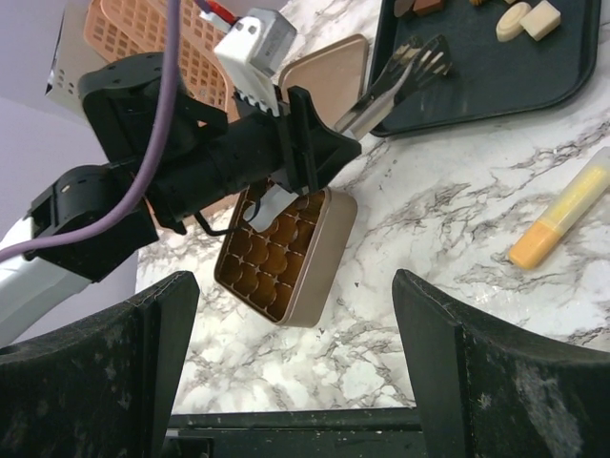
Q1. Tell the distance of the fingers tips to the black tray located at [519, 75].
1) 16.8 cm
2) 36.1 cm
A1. 2

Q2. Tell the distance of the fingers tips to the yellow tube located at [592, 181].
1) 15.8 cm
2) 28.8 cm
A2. 2

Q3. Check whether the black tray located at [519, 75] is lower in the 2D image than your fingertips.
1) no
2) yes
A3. 1

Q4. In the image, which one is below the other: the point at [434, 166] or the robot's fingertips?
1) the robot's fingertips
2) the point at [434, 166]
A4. 1

